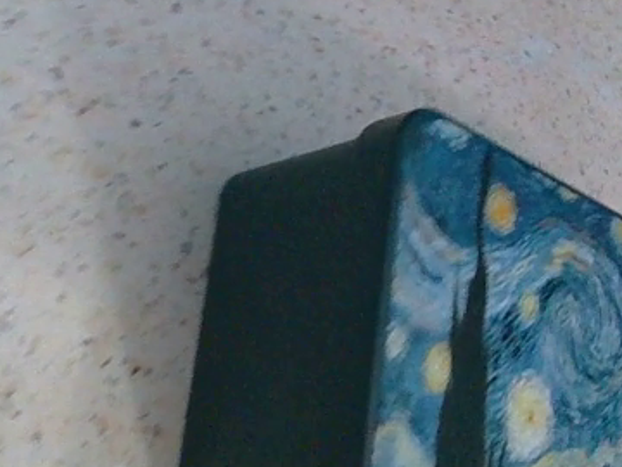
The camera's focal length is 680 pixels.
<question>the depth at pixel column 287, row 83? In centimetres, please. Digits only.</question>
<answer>23.5</answer>
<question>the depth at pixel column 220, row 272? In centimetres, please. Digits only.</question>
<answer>20.0</answer>
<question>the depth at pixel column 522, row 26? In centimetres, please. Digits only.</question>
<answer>34.2</answer>
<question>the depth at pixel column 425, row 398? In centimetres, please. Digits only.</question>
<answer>15.1</answer>
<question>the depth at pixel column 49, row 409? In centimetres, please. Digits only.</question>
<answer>16.7</answer>
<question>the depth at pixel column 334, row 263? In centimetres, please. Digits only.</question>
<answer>16.1</answer>
